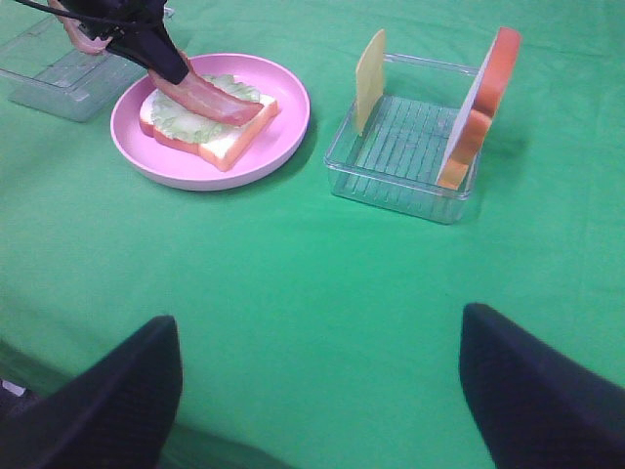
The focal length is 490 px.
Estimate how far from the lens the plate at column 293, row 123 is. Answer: ~53.0 cm
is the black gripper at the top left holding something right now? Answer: Yes, a pink ham-like slice.
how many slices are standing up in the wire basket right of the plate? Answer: There are two slices standing in it.
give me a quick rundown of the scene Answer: A green work surface has a pink plate at the upper left, where a black gripper is placing a pink slice onto lettuce and white bread. To the right, a wire basket holds a thin tan slice and a thicker orange-brown one upright, and part of another basket shows at the top left. Two dark, blurry shapes, probably this camera's gripper fingers, are at the bottom of the frame.
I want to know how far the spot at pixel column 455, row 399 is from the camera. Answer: ~34.9 cm
